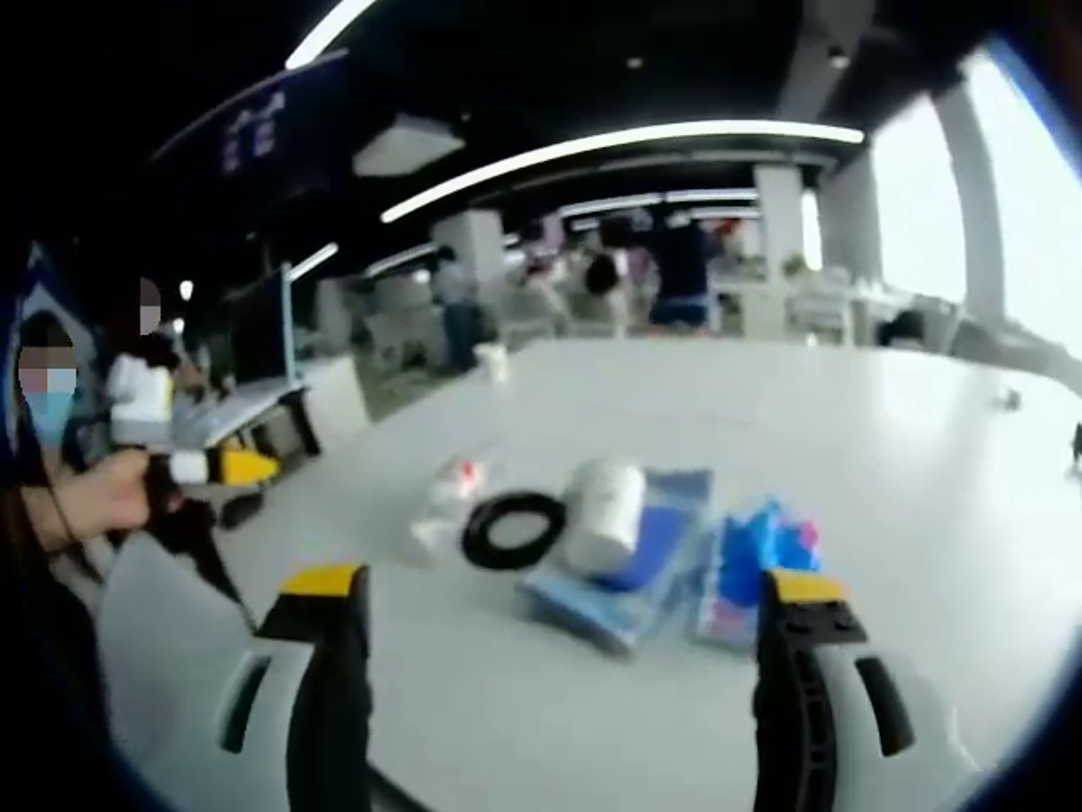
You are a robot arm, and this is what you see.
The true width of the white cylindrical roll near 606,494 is 5.5 centimeters.
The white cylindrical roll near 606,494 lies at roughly 27.9 centimeters from the camera.
